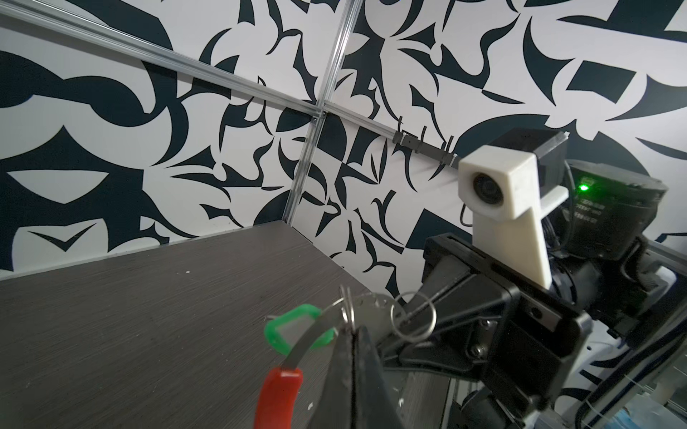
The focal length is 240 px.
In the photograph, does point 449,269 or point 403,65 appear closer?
point 449,269

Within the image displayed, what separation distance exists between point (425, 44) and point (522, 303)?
745 mm

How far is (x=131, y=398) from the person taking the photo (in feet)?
1.112

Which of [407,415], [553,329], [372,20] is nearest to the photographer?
[553,329]

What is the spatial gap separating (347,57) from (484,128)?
500 millimetres

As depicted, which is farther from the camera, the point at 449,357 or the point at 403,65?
the point at 403,65

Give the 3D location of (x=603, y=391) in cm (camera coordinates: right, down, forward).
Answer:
(57.7, 40.4, 55.2)

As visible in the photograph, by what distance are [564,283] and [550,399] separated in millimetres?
73

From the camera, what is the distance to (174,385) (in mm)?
369

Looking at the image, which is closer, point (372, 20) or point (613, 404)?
point (613, 404)

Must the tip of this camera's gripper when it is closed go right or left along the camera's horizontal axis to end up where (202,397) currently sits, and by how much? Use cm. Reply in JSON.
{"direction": "left", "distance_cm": 23.1}

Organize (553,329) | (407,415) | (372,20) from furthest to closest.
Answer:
(372,20)
(407,415)
(553,329)

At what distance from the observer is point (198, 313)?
484 mm

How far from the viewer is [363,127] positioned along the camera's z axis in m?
0.791

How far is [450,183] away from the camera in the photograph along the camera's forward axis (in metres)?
0.690

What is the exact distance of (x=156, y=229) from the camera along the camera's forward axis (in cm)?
60.7

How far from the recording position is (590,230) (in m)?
0.164

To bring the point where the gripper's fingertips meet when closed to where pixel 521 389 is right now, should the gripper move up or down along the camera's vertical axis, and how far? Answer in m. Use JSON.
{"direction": "down", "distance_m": 0.050}

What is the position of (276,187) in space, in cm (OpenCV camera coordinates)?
(-28.3, -6.1, 89.4)

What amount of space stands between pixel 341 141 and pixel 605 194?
29.95 inches

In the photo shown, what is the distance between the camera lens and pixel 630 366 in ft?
1.720

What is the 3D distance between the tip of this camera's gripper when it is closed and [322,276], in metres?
0.671

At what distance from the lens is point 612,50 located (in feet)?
1.673

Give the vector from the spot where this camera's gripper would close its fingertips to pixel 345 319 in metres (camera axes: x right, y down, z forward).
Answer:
(-0.002, -0.004, 0.010)

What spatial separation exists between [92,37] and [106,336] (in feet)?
1.459

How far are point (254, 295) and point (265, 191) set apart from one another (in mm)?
379

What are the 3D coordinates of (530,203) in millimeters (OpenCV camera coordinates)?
(91, 0, 122)
